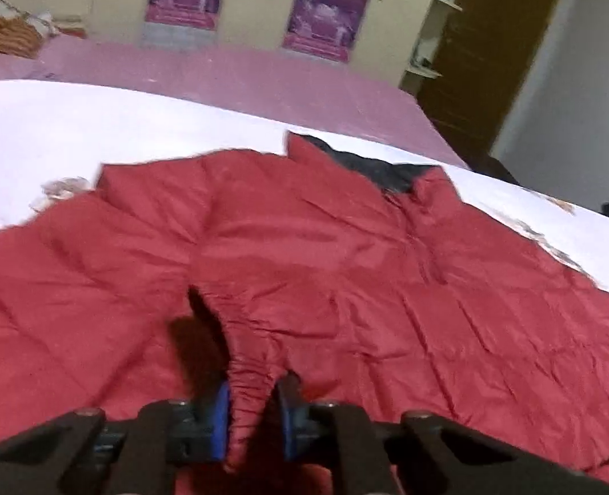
| true distance the red jacket at (322,260) to the spot at (592,86) | 3.066 m. |
| the spot at (80,30) distance from the spot at (77,186) | 2.164 m. |
| closest to lens, the spot at (77,186) or the spot at (372,51) | The spot at (77,186). |
| extra depth of the spot at (80,30) over the spot at (156,195) | 1.562 m. |
| lens-to-spot at (521,103) distance | 2.958 m. |
| nearest pick (the red jacket at (322,260), the spot at (246,134)) | The red jacket at (322,260). |
| true distance the spot at (372,51) to the spot at (156,195) | 2.355 m. |
| spatial distance the spot at (246,134) to the spot at (521,103) | 3.277 m. |
